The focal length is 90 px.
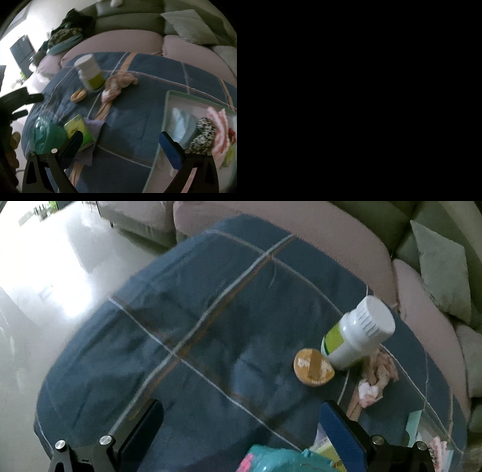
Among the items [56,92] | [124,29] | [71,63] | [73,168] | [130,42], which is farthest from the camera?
[124,29]

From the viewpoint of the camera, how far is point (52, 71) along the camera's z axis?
0.75 meters

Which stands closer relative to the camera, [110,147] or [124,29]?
[110,147]

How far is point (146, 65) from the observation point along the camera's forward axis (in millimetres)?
271

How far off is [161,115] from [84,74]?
0.20 metres

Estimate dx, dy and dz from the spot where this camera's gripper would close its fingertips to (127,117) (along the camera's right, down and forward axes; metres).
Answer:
(0.014, -0.008, 0.063)

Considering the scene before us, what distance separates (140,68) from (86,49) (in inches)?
17.40

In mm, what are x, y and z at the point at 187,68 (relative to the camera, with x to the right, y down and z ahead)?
(248, -135, 248)

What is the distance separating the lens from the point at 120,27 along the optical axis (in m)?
0.66

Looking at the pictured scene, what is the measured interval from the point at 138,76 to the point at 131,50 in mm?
223

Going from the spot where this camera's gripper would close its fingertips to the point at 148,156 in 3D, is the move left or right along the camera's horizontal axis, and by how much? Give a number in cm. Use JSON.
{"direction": "right", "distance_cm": 5.1}

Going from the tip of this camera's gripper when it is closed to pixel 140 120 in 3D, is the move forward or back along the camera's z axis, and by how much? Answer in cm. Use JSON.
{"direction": "forward", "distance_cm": 5.5}

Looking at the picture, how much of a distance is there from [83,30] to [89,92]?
970 mm

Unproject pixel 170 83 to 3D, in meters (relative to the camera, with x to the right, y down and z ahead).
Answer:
(0.140, -0.059, 0.218)

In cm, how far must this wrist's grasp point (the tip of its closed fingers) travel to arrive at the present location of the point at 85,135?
7.2

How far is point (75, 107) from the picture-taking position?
229 mm

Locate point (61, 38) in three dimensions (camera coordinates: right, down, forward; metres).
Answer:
(-0.596, -0.671, 0.598)

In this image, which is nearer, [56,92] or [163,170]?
[163,170]

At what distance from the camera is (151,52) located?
0.37m

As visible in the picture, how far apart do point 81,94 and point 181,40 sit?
2.330 feet

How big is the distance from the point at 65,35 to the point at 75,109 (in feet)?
3.02

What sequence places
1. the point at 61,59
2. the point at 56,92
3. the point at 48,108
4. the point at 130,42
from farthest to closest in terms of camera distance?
the point at 61,59, the point at 130,42, the point at 56,92, the point at 48,108

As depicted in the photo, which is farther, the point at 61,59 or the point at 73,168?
the point at 61,59

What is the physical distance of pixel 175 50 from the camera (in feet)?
1.15

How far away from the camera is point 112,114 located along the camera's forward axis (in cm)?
20.3

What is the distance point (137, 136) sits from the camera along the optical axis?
168 mm

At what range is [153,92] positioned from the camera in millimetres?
212
